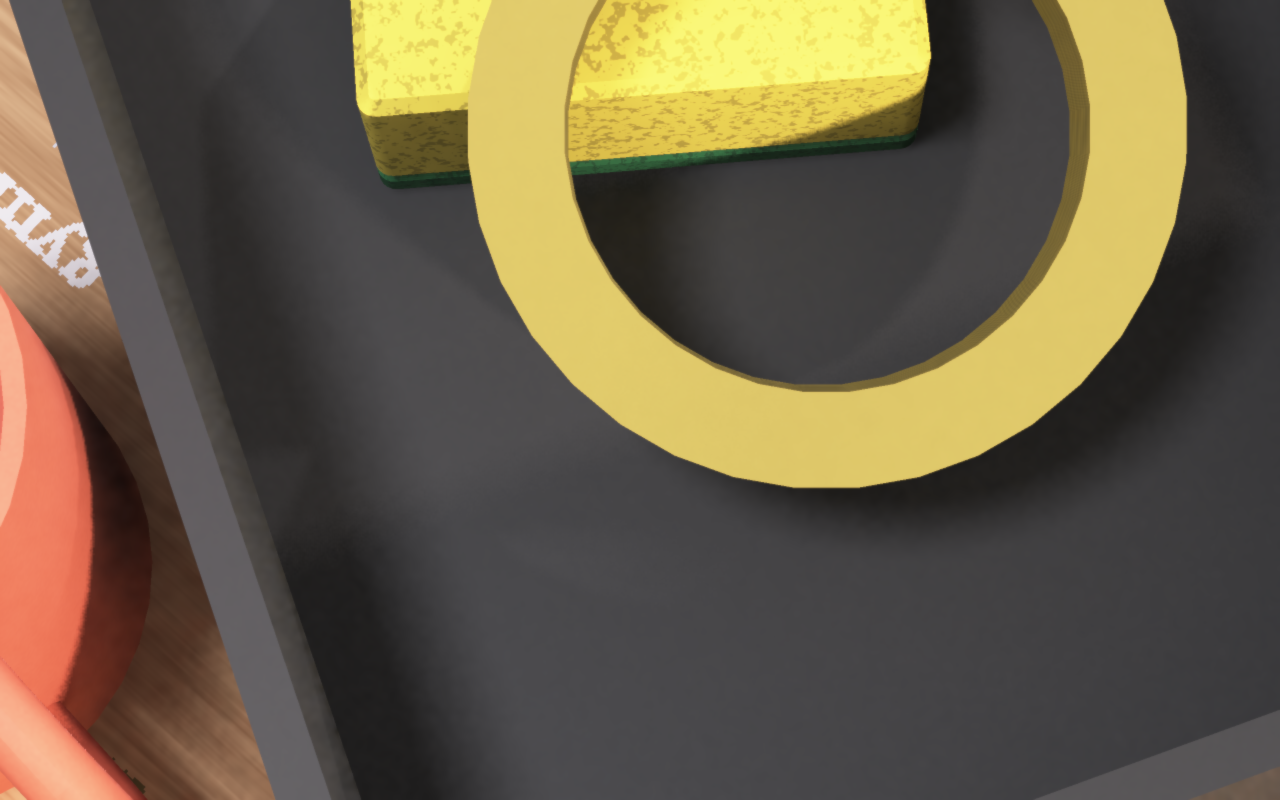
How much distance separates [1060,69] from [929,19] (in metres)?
0.023

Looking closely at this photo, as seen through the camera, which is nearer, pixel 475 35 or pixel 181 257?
pixel 475 35

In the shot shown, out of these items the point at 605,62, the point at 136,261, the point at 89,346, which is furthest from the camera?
the point at 89,346

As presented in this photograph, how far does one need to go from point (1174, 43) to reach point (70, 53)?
158mm

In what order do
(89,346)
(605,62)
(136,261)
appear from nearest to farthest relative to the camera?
(136,261)
(605,62)
(89,346)

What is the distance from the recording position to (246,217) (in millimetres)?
548

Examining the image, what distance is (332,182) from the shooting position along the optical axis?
0.549 metres

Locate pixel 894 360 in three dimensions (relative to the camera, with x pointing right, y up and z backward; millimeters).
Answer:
(41, 6, -540)

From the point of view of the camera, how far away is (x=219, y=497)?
463 millimetres

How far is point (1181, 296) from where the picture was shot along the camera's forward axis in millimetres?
541

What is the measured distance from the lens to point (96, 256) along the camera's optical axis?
1.547ft

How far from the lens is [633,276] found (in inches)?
21.42

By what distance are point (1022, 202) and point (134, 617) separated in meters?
0.156

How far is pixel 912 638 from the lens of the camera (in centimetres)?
52.9

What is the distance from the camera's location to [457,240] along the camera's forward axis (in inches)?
21.50

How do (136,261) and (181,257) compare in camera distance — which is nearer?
(136,261)

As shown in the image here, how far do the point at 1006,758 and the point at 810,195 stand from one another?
9.6cm

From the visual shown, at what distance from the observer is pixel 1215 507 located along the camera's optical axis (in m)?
0.533

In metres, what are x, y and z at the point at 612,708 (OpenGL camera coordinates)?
(-0.004, -0.048, -0.527)

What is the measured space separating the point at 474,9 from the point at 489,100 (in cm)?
3.1

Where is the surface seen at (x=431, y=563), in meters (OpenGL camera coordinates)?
(-0.033, -0.026, -0.533)

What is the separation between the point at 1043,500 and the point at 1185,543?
23 millimetres
